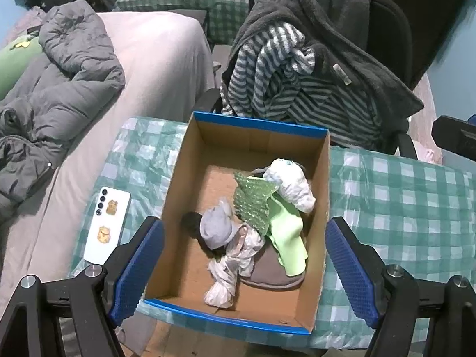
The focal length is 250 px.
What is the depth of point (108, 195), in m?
0.449
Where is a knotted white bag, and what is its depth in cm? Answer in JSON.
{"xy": [230, 269], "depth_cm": 35.5}
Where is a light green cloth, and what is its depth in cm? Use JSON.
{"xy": [288, 240], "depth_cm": 36.2}
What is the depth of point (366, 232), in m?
0.410
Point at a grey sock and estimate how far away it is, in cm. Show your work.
Pixel: (216, 227)
Opposite edges: (208, 208), (229, 242)
Apparent size = √((229 − 208)² + (242 − 208)²) = 40 px
Real size ≈ 6.0 cm
Depth = focal length × real size ÷ apparent size = 250 × 6.0 ÷ 40 = 37.5 cm
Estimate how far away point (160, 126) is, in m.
0.524
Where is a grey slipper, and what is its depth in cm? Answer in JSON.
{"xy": [274, 275], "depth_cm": 36.5}
